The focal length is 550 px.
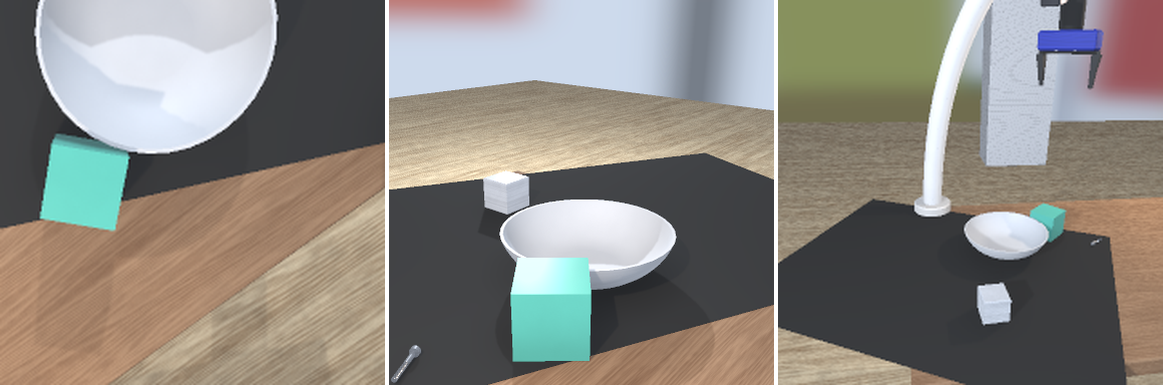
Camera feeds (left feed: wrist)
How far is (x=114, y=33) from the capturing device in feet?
1.328

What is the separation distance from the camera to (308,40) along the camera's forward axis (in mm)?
438

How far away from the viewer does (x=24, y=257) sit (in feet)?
1.434

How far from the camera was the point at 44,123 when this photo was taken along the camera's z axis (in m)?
0.414

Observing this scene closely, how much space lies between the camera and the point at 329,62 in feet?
1.462

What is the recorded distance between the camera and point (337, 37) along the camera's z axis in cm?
44.2
